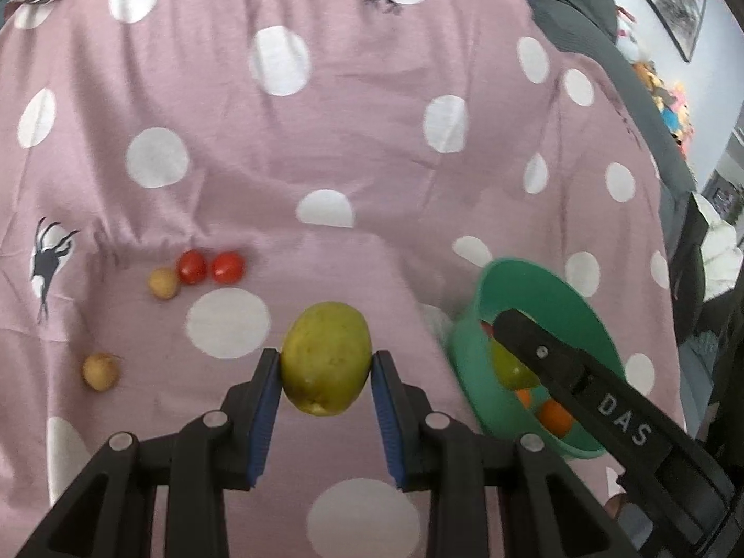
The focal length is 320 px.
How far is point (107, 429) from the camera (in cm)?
15.9
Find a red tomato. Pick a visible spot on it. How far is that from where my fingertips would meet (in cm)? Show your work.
Where the fingertips would meet: pixel (329, 362), depth ≈ 13.1 cm
Red tomato: pixel (229, 265), depth ≈ 26.7 cm
Forward = object depth - fingertip depth = 26.7 - 13.1 = 13.6 cm
Right of the fingertips ≈ -8.7 cm
Down from the fingertips ≈ -4.6 cm
Distance = √(forward² + right² + down²) = √(13.6² + (-8.7)² + (-4.6)²) = 16.8 cm
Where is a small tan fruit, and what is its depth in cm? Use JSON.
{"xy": [100, 370], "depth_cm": 17.0}
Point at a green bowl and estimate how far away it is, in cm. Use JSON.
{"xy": [511, 284], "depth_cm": 29.0}
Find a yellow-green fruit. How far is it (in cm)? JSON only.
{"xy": [328, 351], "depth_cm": 10.7}
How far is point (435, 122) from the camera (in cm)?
31.6
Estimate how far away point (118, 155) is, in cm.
24.3
